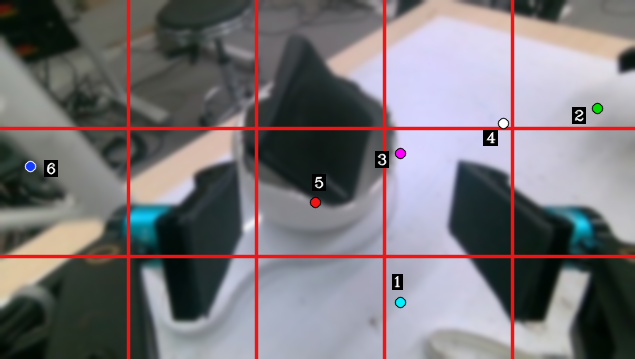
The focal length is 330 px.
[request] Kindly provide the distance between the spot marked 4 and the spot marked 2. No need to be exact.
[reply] 11 cm.
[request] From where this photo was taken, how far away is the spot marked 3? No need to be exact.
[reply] 36 cm.
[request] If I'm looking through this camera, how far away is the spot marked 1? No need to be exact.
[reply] 25 cm.
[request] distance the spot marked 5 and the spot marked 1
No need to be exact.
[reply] 11 cm.
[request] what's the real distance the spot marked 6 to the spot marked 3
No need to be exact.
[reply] 136 cm.
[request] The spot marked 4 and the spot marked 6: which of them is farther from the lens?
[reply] The spot marked 6.
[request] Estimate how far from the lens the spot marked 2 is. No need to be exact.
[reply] 38 cm.
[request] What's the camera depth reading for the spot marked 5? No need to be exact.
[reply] 23 cm.
